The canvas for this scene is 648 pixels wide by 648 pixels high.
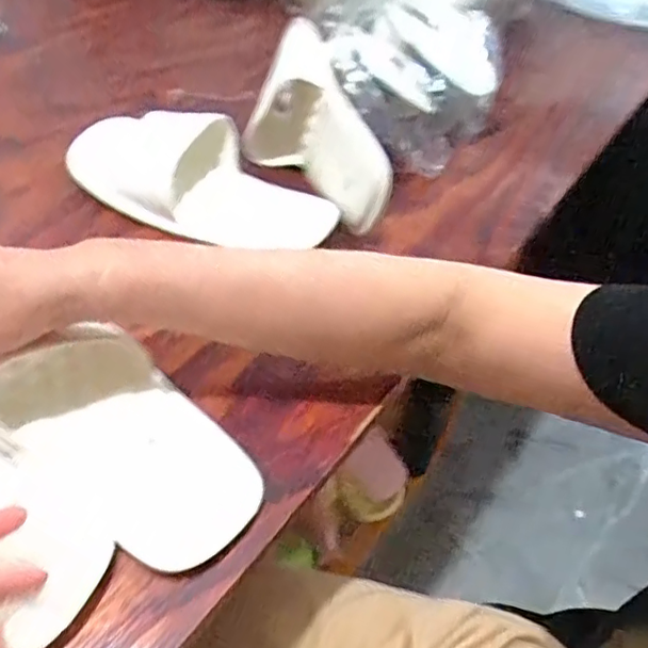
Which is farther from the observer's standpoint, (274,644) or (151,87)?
(151,87)

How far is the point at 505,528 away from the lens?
1079 millimetres

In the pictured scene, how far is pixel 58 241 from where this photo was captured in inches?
19.12

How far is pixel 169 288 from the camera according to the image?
13.00 inches

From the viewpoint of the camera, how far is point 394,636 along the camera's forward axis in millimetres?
467

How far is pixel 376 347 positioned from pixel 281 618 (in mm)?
249

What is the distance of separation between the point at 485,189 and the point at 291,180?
16.8 cm

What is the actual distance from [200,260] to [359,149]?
0.182m

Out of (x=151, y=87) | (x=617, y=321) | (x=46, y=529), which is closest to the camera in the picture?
(x=617, y=321)

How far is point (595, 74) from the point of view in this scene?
2.631 ft

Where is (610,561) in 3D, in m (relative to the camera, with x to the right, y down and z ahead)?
(0.473, 0.392, 1.064)

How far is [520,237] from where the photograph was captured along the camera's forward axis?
20.93 inches

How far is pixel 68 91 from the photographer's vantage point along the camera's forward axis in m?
0.617

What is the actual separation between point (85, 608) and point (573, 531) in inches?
37.49

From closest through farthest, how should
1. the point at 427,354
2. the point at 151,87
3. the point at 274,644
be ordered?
1. the point at 427,354
2. the point at 274,644
3. the point at 151,87

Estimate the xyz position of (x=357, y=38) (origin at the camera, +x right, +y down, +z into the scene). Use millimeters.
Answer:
(26, -225, 506)

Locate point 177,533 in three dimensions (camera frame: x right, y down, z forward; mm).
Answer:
(-75, 108, 331)

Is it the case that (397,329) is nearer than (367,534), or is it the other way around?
(397,329)

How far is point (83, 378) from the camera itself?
0.394m

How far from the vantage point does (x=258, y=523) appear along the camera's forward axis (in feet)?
1.131

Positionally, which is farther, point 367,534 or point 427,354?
point 367,534

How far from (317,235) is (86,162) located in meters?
0.195

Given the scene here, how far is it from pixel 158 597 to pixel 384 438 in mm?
742
